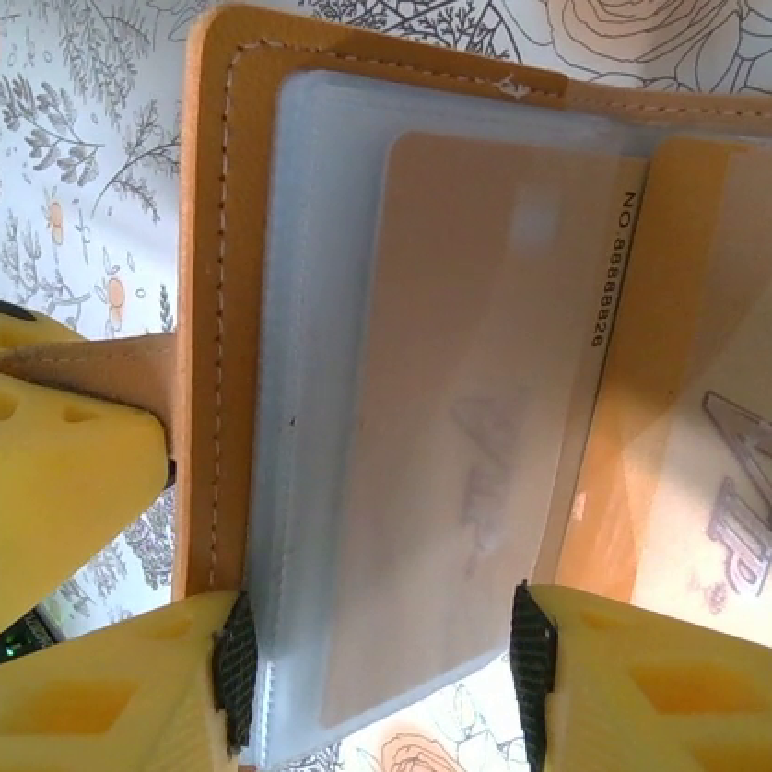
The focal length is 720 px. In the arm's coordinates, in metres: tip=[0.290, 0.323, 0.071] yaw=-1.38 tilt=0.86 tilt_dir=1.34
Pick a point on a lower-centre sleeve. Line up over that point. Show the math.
Lower-centre sleeve: at (325, 456)
Where the gripper would land: (566, 529)
Gap right in the picture ≈ -0.004 m
Gap up in the picture ≈ 0.023 m
Picture right, in the arm's axes = (cos(yaw), sin(yaw)) = (cos(-1.38), sin(-1.38)) = (0.190, -0.982)
Picture up, in the arm's axes = (-sin(yaw), cos(yaw)) = (0.982, 0.190)
Move = gap right × picture right + gap up × picture up = -0.004 × (0.190, -0.982) + 0.023 × (0.982, 0.190) = (0.022, 0.008) m
Goal = tip + move = (0.290, 0.323) + (0.022, 0.008) = (0.312, 0.331) m
Length of the move = √(0.022² + 0.008²) = 0.023 m
Already lined up (within 0.02 m)? 0.023 ≥ 0.02, so no
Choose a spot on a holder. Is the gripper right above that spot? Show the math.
Holder: at (214, 273)
Where the gripper would land: (566, 529)
Gap right in the picture ≈ -0.003 m
Gap up in the picture ≈ 0.045 m
Picture right, in the arm's axes = (cos(yaw), sin(yaw)) = (cos(-1.38), sin(-1.38)) = (0.190, -0.982)
Picture up, in the arm's axes = (-sin(yaw), cos(yaw)) = (0.982, 0.190)
Move = gap right × picture right + gap up × picture up = -0.003 × (0.190, -0.982) + 0.045 × (0.982, 0.190) = (0.044, 0.011) m
Goal = tip + move = (0.290, 0.323) + (0.044, 0.011) = (0.334, 0.334) m
Length of the move = √(0.044² + 0.011²) = 0.045 m
Lined up (within 0.02 m)? 0.045 ≥ 0.02, so no
